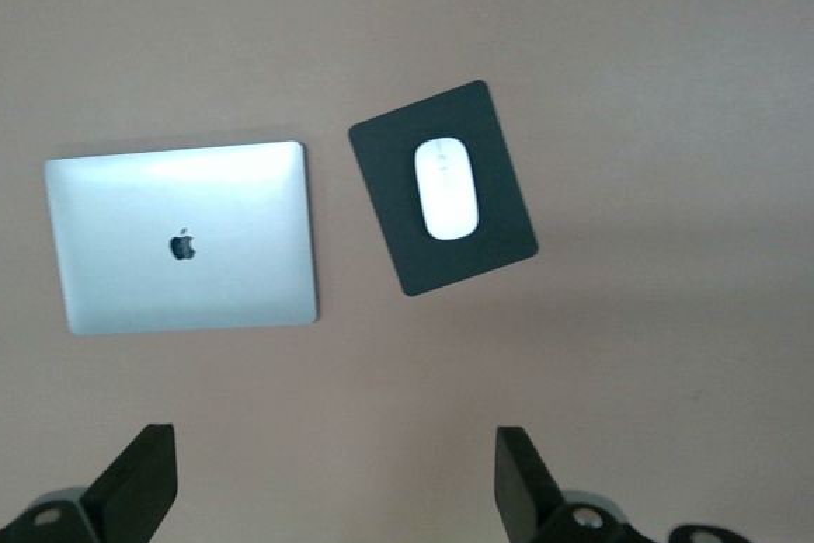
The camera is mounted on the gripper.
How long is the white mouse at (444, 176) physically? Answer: I'd say 0.112 m.
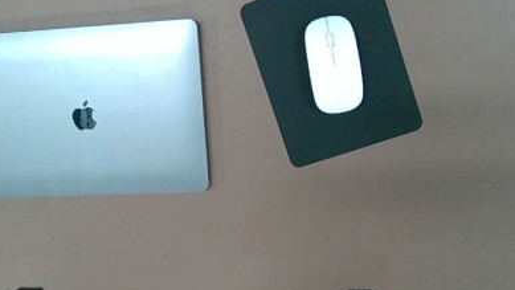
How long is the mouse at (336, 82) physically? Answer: I'd say 0.112 m.
